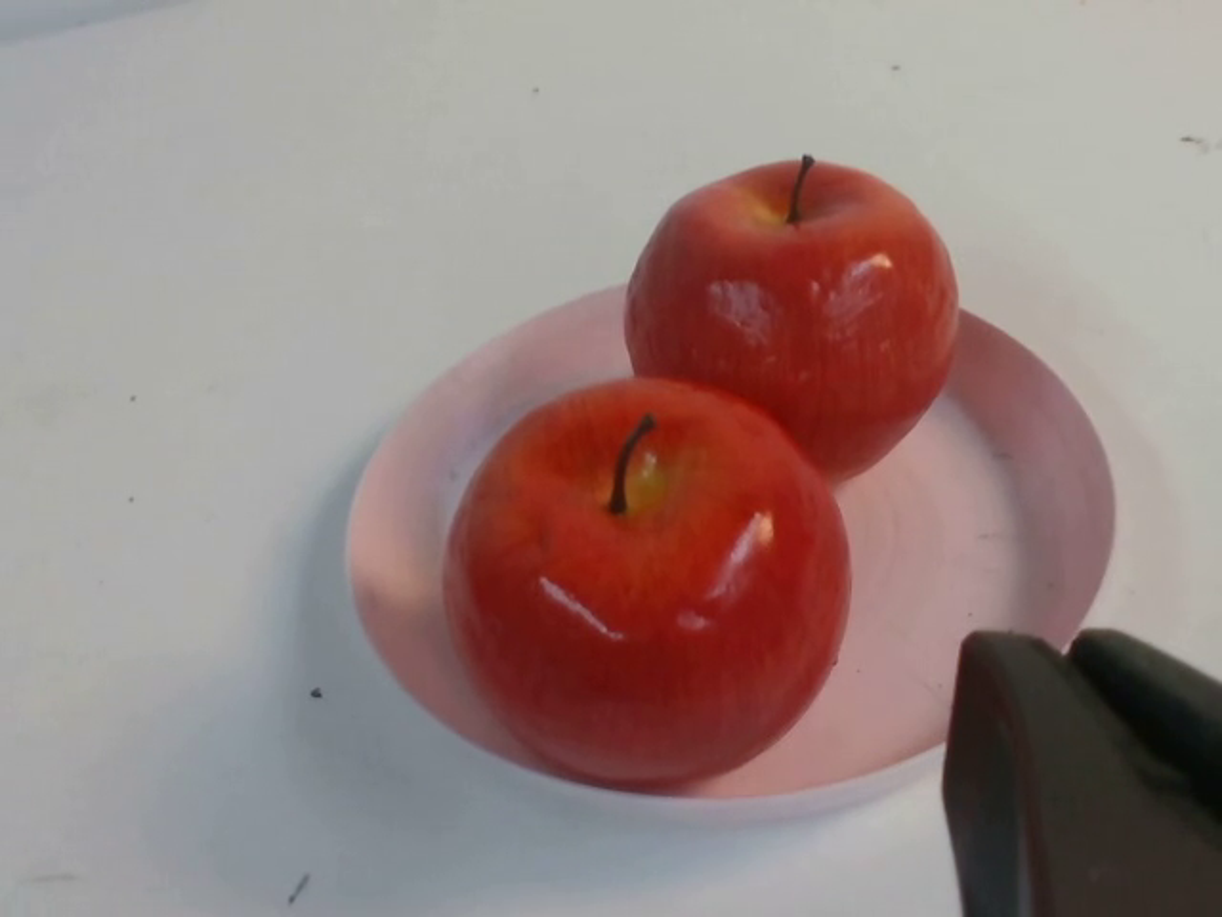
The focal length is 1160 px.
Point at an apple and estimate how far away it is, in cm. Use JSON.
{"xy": [646, 564], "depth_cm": 20.8}
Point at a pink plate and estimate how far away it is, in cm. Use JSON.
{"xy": [982, 520], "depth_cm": 29.1}
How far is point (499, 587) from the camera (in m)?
0.214
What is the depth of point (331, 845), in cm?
25.2
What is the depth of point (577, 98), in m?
0.503
